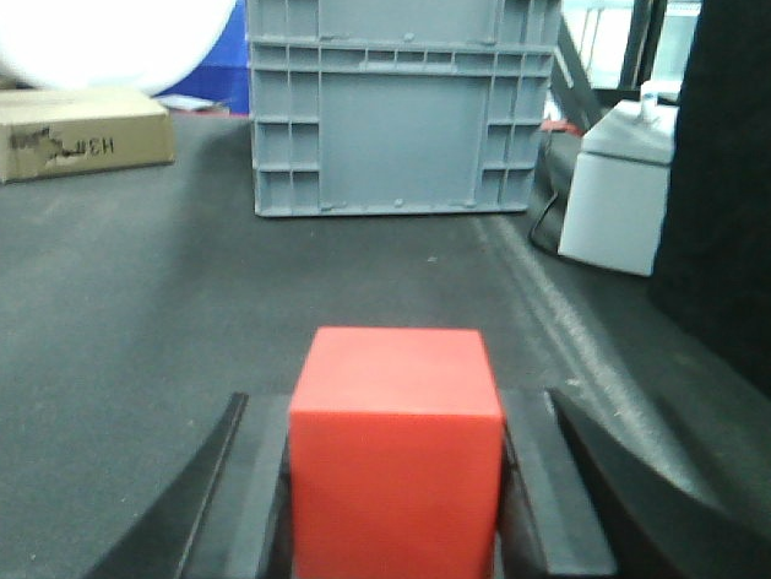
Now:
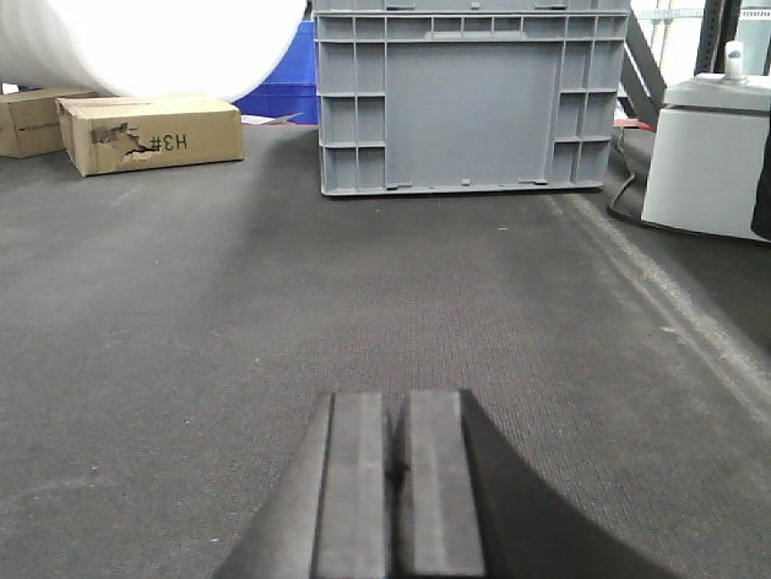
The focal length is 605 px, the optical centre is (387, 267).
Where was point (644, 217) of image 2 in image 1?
[560, 252]
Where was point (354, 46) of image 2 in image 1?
[288, 74]
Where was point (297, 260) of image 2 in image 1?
[230, 297]
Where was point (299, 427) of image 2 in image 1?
hidden
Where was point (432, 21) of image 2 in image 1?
[365, 53]
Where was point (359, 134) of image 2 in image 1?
[293, 158]
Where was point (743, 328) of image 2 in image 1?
[637, 379]
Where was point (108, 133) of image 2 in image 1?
[29, 138]
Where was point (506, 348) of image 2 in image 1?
hidden
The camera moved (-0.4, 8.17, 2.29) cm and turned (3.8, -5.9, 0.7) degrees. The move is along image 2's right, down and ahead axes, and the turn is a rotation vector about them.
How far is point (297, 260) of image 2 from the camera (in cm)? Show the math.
In image 1: (230, 297)
Lens distortion: small
Corrected for the turn = (230, 297) rotated by (-3.8, 5.9, -0.7) degrees = (295, 338)
Disparity in y = 338 − 260 = 78 px
Pixels from centre = 338 − 267 = 71 px
Depth = (focal length × move down − pixels from centre × move ahead) / disparity = (605 × 8.17 − 71 × 2.29) / 78 = (4942.85 − 162.59) / 78 = 4780.26 / 78 = 61.3 cm
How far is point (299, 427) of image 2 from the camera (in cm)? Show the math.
In image 1: hidden, so can't triangulate
Depth by eye ≈ 36.3 cm
